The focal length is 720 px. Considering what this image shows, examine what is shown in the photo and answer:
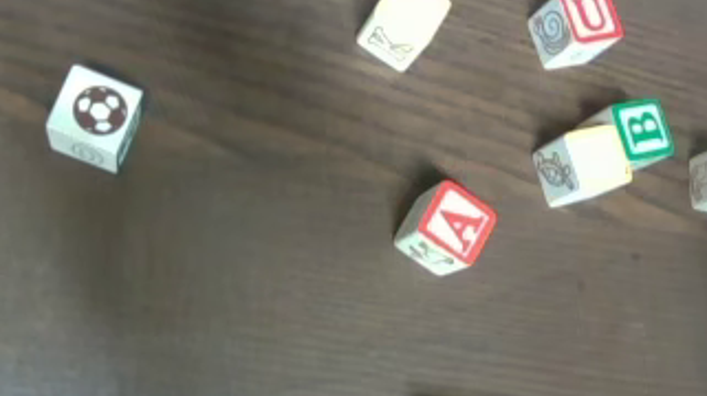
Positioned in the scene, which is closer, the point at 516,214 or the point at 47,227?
the point at 47,227

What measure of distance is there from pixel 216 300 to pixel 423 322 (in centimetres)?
9.8

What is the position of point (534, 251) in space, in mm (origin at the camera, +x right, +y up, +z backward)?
(90, -28, -367)

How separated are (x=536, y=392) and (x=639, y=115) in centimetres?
14.7

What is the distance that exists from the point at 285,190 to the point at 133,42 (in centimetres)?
9.8

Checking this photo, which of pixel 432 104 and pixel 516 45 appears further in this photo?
pixel 516 45

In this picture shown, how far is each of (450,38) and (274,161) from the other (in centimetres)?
12.0

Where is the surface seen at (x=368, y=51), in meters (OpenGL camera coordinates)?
(0.007, 0.073, -0.367)

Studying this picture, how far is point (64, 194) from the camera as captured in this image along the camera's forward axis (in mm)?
302

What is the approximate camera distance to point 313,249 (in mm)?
331

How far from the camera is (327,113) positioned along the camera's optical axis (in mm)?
351

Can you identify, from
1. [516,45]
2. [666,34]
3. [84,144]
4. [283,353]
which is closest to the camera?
[84,144]

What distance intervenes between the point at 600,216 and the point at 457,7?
0.437 ft

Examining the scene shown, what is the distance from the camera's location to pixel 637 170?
1.310 ft

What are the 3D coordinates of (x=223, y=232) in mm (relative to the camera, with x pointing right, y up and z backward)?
(-59, -16, -320)

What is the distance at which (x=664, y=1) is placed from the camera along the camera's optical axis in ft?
1.435

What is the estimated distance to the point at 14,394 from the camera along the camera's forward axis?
0.275 meters

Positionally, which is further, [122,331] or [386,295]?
[386,295]

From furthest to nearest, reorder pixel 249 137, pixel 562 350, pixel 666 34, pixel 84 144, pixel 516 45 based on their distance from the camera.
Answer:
1. pixel 666 34
2. pixel 516 45
3. pixel 562 350
4. pixel 249 137
5. pixel 84 144

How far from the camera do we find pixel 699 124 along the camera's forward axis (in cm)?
42.2

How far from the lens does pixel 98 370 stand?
0.944 ft

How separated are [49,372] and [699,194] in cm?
34.1

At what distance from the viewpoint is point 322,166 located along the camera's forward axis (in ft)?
1.125
